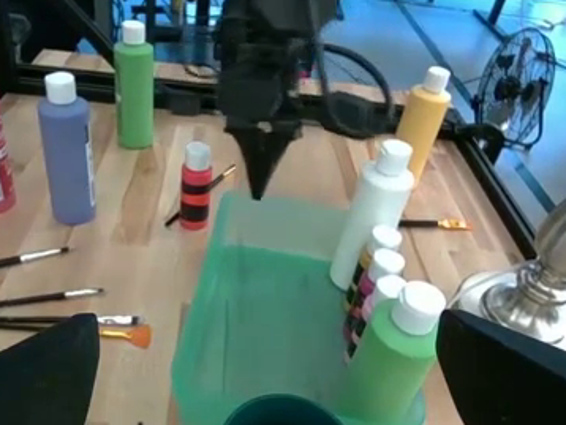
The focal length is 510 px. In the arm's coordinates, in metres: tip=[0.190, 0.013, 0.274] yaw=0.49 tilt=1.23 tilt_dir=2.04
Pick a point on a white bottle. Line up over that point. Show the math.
White bottle: at (384, 185)
Going straight down, the gripper lands: below the picture
Error right in the picture ≈ 0.134 m
Error up in the picture ≈ 0.311 m
Picture right, in the arm's axes = (cos(yaw), sin(yaw)) = (cos(0.49), sin(0.49)) = (0.882, 0.471)
Picture up, in the arm's axes = (-sin(yaw), cos(yaw)) = (-0.471, 0.882)
Move = error right × picture right + error up × picture up = 0.134 × (0.882, 0.471) + 0.311 × (-0.471, 0.882) = (-0.028, 0.337) m
New position = tip + move = (0.190, 0.013) + (-0.028, 0.337) = (0.162, 0.350) m
Distance to move = √((-0.028)² + 0.337²) = 0.338 m
Lined up to begin with (within 0.02 m)? 0.338 ≥ 0.02, so no
